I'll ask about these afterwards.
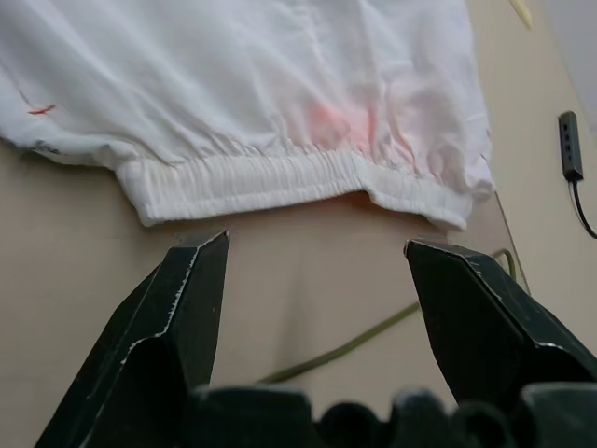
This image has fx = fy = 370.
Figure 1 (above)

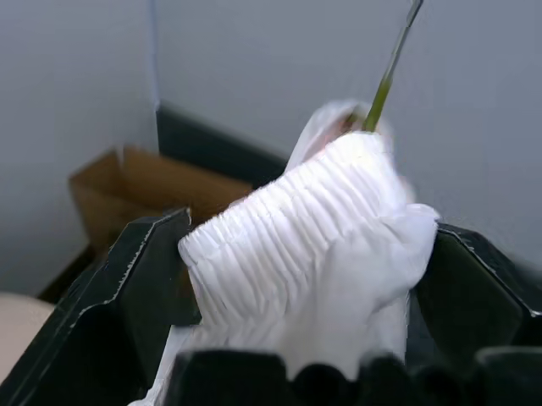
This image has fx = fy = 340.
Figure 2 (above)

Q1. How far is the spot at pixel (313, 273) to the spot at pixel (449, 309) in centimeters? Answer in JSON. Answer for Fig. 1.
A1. {"result_cm": 11.0}

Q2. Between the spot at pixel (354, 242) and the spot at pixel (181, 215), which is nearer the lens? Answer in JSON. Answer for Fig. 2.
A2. {"result": "spot at pixel (354, 242)"}

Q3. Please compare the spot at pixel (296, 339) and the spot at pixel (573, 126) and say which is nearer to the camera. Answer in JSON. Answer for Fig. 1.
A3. {"result": "spot at pixel (296, 339)"}

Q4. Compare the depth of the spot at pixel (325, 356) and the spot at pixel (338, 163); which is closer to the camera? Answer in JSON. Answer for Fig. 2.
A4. {"result": "spot at pixel (325, 356)"}

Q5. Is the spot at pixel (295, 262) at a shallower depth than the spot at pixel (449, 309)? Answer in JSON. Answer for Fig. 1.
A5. {"result": false}

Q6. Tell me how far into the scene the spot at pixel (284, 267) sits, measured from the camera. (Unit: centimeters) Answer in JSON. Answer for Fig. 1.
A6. {"result_cm": 17.6}

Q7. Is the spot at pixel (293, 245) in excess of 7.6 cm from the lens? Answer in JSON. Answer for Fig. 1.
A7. {"result": true}

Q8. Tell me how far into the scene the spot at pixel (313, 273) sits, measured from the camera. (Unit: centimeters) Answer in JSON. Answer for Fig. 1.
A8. {"result_cm": 18.6}

